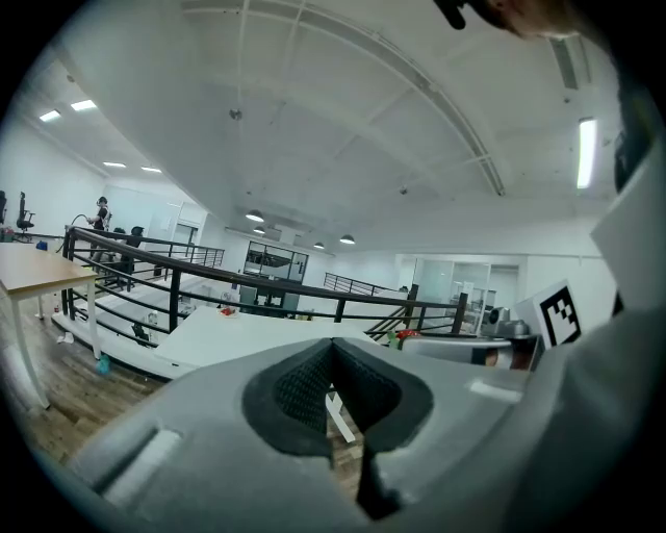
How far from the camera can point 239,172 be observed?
4003 millimetres

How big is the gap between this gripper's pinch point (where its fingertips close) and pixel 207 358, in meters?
0.673

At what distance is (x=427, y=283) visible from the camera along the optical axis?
5.565m

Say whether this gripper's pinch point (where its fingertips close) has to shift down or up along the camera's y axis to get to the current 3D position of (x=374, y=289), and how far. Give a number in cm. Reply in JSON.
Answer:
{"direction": "down", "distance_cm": 98.0}

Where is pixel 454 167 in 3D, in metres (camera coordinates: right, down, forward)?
(2.526, -1.981, 2.443)

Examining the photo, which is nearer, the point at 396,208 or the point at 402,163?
the point at 402,163

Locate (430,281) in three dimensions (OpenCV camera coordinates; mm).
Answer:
(3832, 721, 5490)

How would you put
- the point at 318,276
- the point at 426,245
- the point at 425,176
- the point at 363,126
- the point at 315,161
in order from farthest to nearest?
the point at 318,276 → the point at 426,245 → the point at 315,161 → the point at 425,176 → the point at 363,126

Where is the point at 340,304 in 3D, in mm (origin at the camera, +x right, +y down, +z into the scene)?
(89, 399, 1476)

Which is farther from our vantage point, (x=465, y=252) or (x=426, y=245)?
(x=426, y=245)

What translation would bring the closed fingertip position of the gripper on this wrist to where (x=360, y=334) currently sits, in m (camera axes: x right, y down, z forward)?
(0.229, 0.532, 1.092)

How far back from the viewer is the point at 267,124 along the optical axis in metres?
2.394

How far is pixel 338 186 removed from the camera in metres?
4.341

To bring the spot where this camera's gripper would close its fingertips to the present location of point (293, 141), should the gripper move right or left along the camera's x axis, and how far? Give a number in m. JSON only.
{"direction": "left", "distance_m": 0.821}

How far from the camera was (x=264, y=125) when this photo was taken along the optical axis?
2409mm

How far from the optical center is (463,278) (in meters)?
4.474

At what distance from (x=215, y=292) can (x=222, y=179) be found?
19.492 feet

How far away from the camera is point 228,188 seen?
4.487 meters

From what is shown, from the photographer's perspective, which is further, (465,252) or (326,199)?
(326,199)

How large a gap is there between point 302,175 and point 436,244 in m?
4.235

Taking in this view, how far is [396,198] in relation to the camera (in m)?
4.219

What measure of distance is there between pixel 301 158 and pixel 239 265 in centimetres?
623.5

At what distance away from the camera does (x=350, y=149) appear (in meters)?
2.903

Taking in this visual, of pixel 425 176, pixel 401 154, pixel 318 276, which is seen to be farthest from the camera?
pixel 318 276

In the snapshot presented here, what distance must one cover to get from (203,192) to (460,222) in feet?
22.015

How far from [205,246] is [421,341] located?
6.947 metres

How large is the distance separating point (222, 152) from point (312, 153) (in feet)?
7.587
